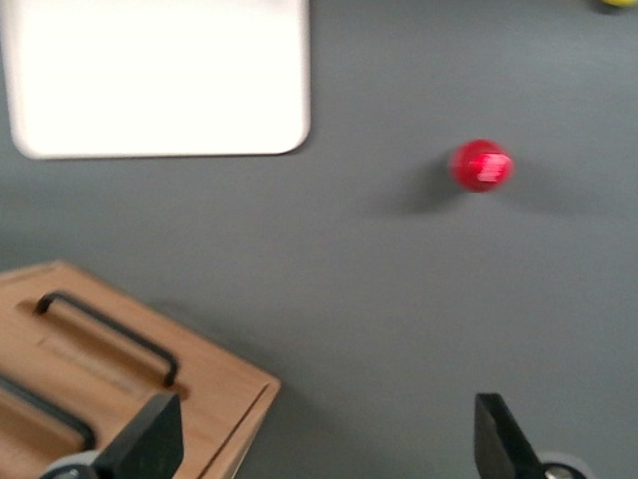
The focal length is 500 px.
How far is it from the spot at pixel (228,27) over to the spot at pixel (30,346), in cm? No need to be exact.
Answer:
41 centimeters
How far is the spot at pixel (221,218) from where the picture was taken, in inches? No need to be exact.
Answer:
25 inches
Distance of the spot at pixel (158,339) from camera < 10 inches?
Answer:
nope
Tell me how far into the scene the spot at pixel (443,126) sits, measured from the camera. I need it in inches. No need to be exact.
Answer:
23 inches
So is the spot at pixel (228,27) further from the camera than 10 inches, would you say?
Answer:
yep
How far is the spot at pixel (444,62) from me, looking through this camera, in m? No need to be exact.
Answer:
0.57 meters
